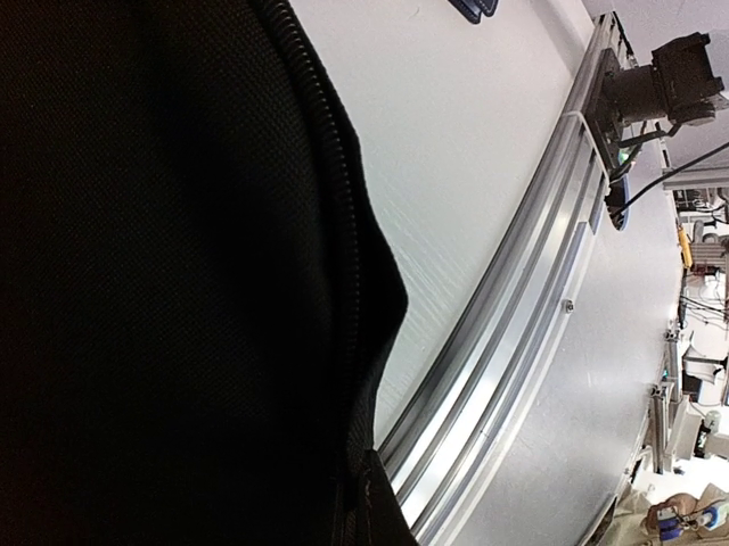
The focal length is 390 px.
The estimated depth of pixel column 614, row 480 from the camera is 45.6 centimetres.
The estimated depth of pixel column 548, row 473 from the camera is 29.2 centimetres.
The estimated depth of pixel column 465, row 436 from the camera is 21.3 centimetres.
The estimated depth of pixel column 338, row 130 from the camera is 9.6 centimetres.
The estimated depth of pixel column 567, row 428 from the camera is 30.6 centimetres.
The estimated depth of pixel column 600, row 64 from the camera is 35.7 centimetres.
